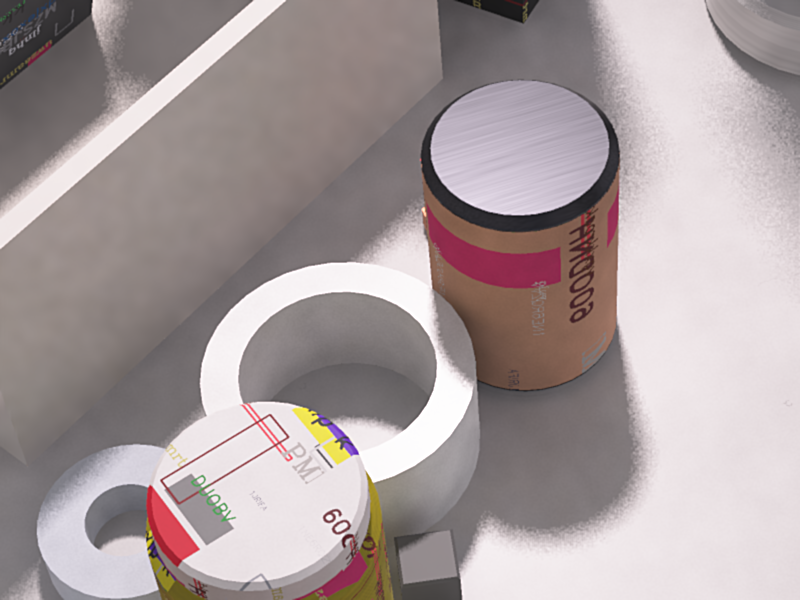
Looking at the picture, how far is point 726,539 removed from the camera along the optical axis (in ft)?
2.781

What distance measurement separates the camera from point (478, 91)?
0.845 meters

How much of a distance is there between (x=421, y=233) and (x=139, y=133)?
159mm

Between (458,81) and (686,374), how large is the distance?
0.187 meters

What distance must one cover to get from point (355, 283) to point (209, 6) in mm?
217

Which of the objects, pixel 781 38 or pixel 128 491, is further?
pixel 781 38

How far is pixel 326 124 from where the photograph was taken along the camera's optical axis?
0.939 metres

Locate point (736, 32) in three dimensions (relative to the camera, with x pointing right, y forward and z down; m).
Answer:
(0.149, 0.989, -0.118)

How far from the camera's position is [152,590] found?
2.719ft

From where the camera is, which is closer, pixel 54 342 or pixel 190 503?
pixel 190 503

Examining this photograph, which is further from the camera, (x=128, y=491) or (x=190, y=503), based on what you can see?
(x=128, y=491)

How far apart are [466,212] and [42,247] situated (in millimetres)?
156

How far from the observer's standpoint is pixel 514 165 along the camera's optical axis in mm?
822

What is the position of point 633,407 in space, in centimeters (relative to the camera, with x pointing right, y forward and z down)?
(9.3, 88.7, 4.3)

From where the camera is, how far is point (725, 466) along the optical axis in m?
0.867

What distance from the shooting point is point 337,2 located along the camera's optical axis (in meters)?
0.898

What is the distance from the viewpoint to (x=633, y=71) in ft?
3.264
